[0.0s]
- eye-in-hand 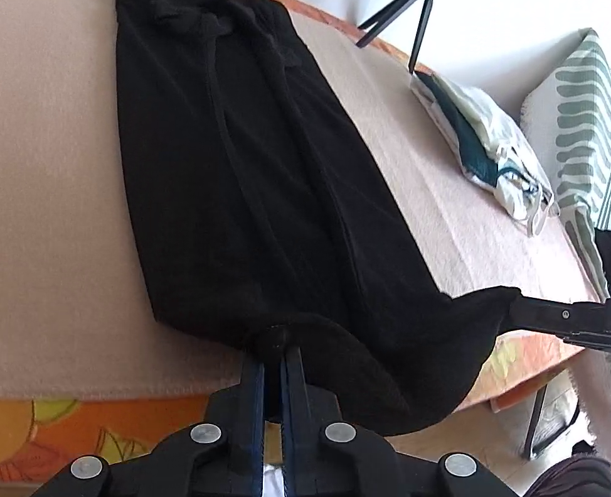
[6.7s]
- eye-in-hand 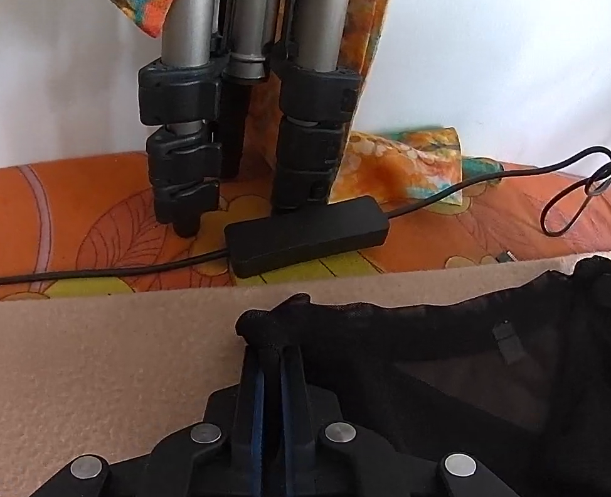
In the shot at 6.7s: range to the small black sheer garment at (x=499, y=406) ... 12.2cm.
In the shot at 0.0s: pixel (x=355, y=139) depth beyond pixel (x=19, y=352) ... 21.6cm.
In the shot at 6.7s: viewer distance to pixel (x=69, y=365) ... 11.4cm.
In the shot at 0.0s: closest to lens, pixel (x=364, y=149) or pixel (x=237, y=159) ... Pixel (x=237, y=159).
